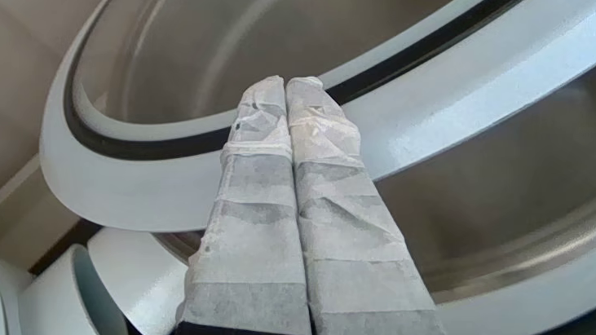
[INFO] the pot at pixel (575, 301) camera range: 25.3 cm
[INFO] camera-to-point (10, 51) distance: 42.3 cm
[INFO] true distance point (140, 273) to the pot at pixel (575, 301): 20.1 cm
